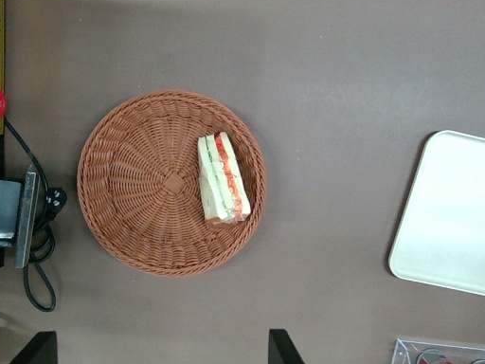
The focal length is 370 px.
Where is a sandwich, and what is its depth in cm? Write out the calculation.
Position in the image: (222, 178)
Edges: (200, 185), (240, 174)
Size in the image = sqrt((240 - 200)^2 + (185 - 174)^2) = 41 px
Real size: about 6.3 cm
Distance from the camera = focal length * real size / size in the image = 370 * 6.3 / 41 = 56.9 cm
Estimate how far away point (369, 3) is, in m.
0.574
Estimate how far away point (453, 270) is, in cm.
64.7
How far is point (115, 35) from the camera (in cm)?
58.0
